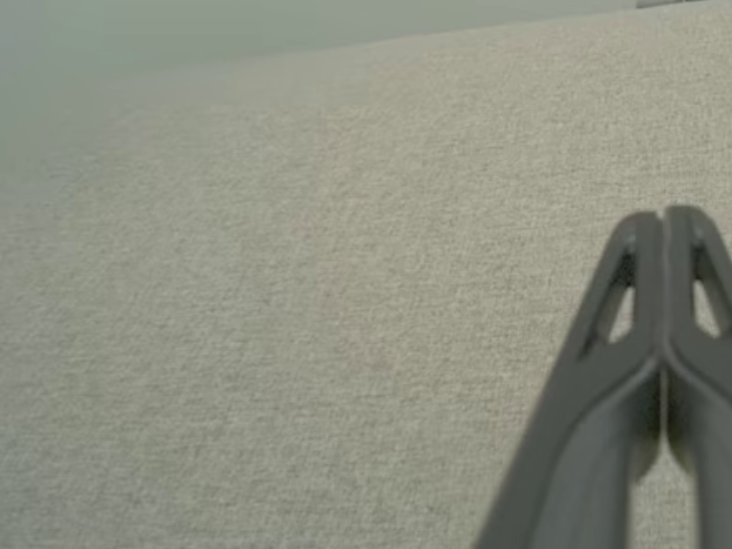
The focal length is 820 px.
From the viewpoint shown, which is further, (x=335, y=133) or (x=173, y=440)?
(x=335, y=133)

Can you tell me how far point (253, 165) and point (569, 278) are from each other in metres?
0.195

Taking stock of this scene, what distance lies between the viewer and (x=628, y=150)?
33.2 centimetres

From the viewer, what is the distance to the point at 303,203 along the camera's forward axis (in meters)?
0.387

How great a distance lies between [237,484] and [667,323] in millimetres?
225

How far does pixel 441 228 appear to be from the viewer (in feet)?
1.104

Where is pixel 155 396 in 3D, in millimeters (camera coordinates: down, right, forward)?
(41, -69, 329)

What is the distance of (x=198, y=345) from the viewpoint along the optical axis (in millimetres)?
341

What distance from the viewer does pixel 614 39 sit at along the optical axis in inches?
16.80

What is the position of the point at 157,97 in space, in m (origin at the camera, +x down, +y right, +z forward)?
(-0.109, -0.122, 0.550)

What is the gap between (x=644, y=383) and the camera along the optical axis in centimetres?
7.6

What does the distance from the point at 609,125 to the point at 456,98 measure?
9.5cm

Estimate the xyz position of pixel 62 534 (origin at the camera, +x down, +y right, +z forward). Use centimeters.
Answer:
(7.9, -8.9, 30.3)

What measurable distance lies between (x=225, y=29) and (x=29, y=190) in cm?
48.1

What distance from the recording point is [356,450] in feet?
0.910

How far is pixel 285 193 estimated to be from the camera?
1.303ft

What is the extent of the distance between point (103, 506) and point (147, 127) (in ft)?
0.869

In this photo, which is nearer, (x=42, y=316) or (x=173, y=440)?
(x=173, y=440)

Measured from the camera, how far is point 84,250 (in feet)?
1.387

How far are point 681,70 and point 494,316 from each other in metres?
0.173
